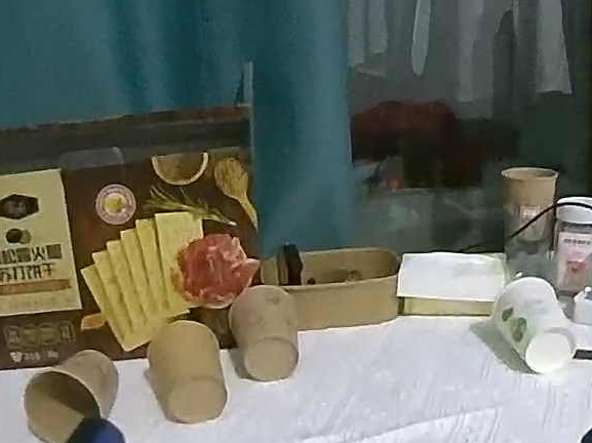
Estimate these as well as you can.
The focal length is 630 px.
- Please state which is bigger in real life, the food box seen at column 95, row 233 or the white cup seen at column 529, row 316.
- the food box
- To get to the white cup in this view, which way must the food box seen at column 95, row 233 slide, left or right?
- right
- For the food box seen at column 95, row 233 to reach the white cup, which vertical direction in the image does it need to move?
- down
